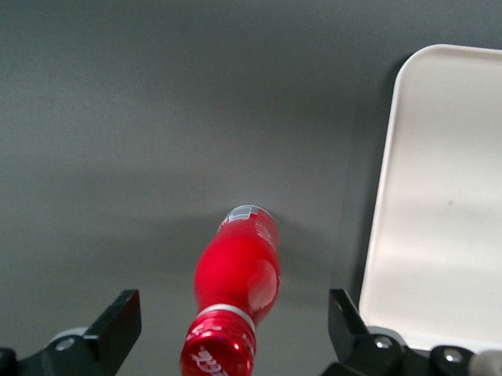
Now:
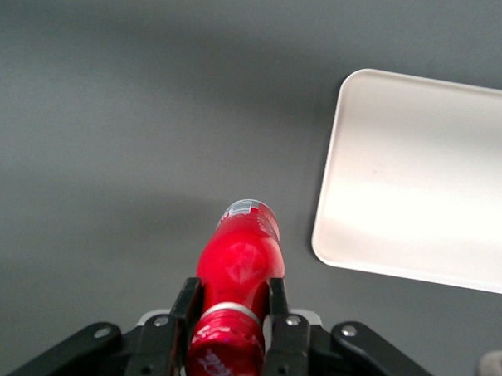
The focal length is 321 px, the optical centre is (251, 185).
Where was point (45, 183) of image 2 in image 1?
out of view
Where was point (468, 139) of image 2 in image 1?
out of view
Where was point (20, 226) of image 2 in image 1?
out of view
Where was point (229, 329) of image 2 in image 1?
moved
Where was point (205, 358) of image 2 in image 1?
moved
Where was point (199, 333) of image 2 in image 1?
moved
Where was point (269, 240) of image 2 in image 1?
moved
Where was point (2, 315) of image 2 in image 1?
out of view
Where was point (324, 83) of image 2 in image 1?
[372, 70]
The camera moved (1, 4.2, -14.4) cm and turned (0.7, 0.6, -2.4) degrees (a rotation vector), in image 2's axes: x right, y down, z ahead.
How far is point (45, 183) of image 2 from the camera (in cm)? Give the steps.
In image 1: out of view, so can't triangulate
Depth ≈ 44.9 cm
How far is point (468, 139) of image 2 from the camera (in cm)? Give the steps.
In image 1: out of view, so can't triangulate
Depth ≈ 43.0 cm
